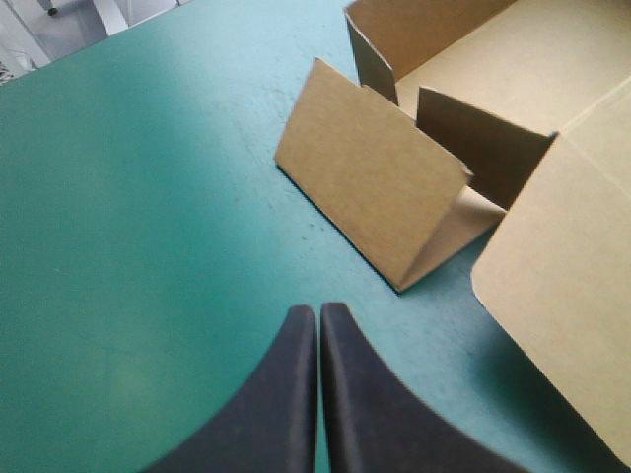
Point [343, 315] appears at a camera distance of 107 millimeters.
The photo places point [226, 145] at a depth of 475 millimeters.
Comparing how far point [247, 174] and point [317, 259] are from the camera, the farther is point [247, 174].
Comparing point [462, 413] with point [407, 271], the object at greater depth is point [407, 271].
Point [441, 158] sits 307 millimeters from the camera.
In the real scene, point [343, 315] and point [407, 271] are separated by 249 millimeters, point to point.
